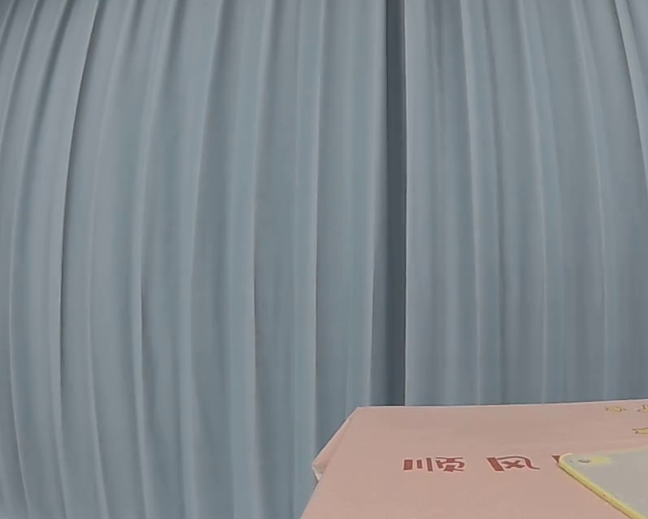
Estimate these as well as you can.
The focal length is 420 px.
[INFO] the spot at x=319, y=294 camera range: 1.25 m.
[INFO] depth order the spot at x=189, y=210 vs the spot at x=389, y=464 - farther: The spot at x=189, y=210.
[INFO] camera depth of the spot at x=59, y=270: 1.45 m.
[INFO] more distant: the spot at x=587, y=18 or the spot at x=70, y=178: The spot at x=70, y=178.
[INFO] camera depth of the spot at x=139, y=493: 1.34 m.
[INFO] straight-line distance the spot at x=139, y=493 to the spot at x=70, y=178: 1.18 m.
